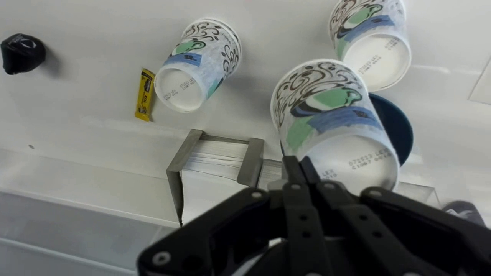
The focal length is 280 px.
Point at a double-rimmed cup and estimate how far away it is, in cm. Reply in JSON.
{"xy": [203, 65], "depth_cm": 31.9}
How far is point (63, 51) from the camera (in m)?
0.478
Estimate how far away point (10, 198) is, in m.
0.671
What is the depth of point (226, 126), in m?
0.514
